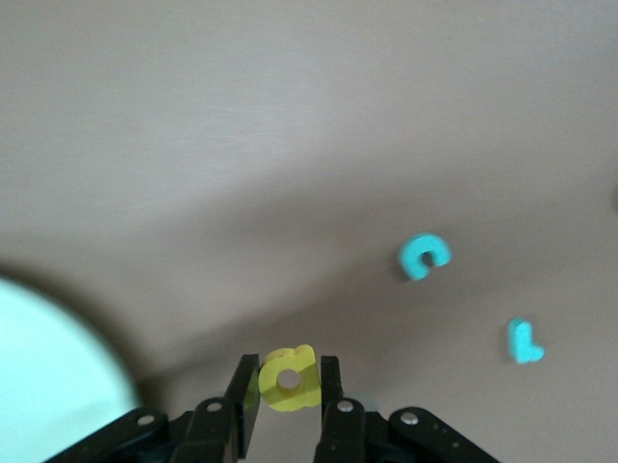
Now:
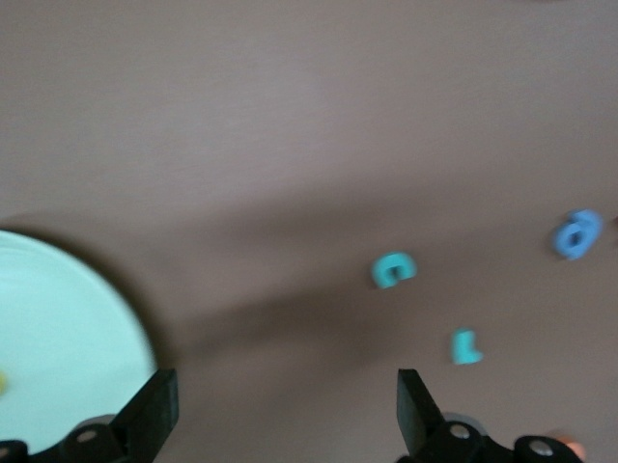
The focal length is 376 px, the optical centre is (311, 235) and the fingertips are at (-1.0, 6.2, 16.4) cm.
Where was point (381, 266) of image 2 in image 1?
[409, 252]
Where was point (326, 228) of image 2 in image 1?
[336, 212]
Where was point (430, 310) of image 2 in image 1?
[474, 300]
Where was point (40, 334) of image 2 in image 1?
out of view
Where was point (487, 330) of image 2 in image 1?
[546, 319]
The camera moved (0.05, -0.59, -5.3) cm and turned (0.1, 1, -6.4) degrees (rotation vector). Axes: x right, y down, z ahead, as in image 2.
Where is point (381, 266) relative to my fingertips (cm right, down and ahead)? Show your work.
Match in image 1: (409, 252)
Lens distortion: small
Without the rotation = (409, 252) rotated by (-0.1, -1, 6.4) degrees = (400, 263)
Shift in x = 400 - 381 = 19 px
Pixels from centre = 400 - 311 = 89 px
Depth = (focal length × move right - pixels from centre × move ahead) / shift = (376 × 0.05 - 89 × (-5.3)) / 19 = (18.8 - (-471.7)) / 19 = 490.5 / 19 = 25.8 cm
Right of the camera = (x - centre x) × depth / focal length = (381 - 311) × 25.8 / 376 = 4.8 cm
Down from the camera = (y - centre y) × depth / focal length = (266 - 235) × 25.8 / 376 = 2.1 cm
Offset = (right, down, depth) - fingertips = (4.8, 2.1, 25.8) - (-1.0, 6.2, 16.4) = (5.8, -4.1, 9.4) cm
Would the fingertips close on that exact spot? no
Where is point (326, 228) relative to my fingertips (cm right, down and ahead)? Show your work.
Match in image 1: (336, 212)
Lens distortion: small
Without the rotation = (336, 212) rotated by (-0.1, -1, 6.4) degrees = (332, 215)
Shift in y = 215 - 228 = -13 px
Pixels from centre = 215 - 235 = -20 px
Depth = (focal length × move down - pixels from centre × move ahead) / shift = (376 × (-0.59) - (-20) × (-5.3)) / (-13) = (-221.84 - 106) / (-13) = -327.84 / (-13) = 25.2 cm
Right of the camera = (x - centre x) × depth / focal length = (326 - 311) × 25.2 / 376 = 1.0 cm
Down from the camera = (y - centre y) × depth / focal length = (228 - 235) × 25.2 / 376 = -0.5 cm
Offset = (right, down, depth) - fingertips = (1.0, -0.5, 25.2) - (-1.0, 6.2, 16.4) = (2.0, -6.7, 8.8) cm
Would the fingertips close on that exact spot? no
